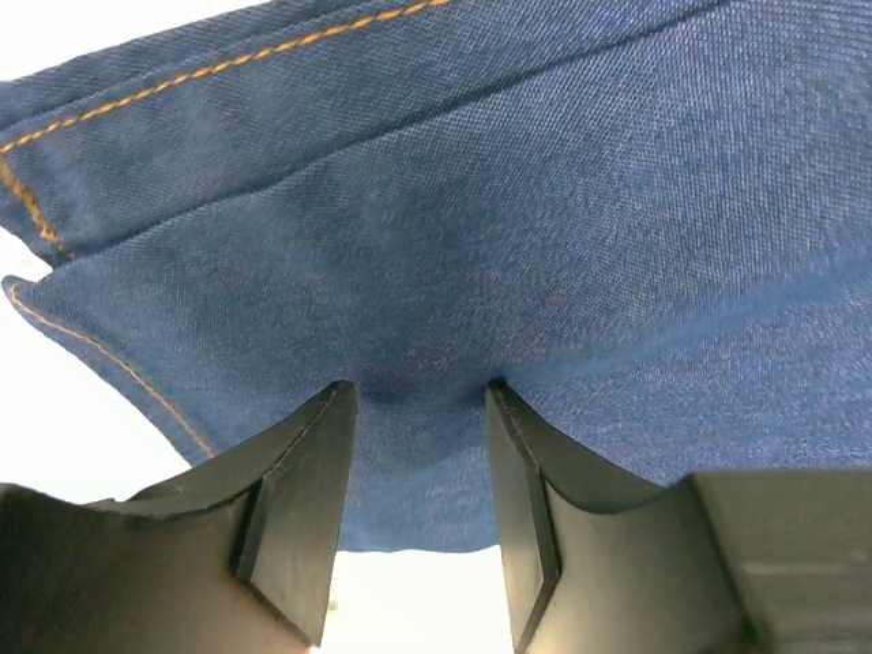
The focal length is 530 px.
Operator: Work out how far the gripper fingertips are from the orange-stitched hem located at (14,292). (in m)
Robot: 0.120
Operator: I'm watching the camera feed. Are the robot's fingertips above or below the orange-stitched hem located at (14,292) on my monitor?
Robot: below
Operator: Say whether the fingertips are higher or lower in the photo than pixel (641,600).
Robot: higher
